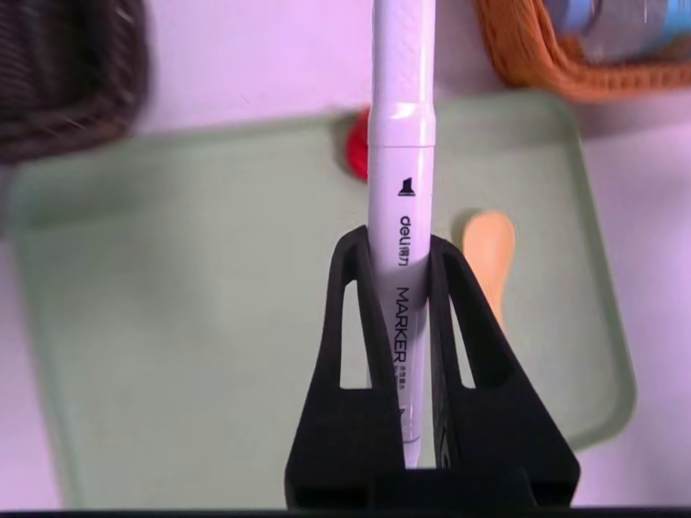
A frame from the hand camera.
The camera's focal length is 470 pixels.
Find the depth of point 244,158. A rough figure will do.
Point 244,158 sits about 30 centimeters away.
Need to know the nearer one: point 254,470 or the white marker at 402,188.
The white marker at 402,188 sits closer.
Between point 77,268 and the white marker at 402,188, how far is it? A rough figure will do.
Approximately 23 centimeters.
Tell me the distance from the viewpoint to point 77,268. A rough figure will do.
Roughly 27 centimeters.
Could you estimate how far point 16,150 is from the camera? A rough figure will do.
Estimated at 18 centimeters.
Camera-to-point 294,337 range? A rough figure will do.
30 centimeters from the camera.
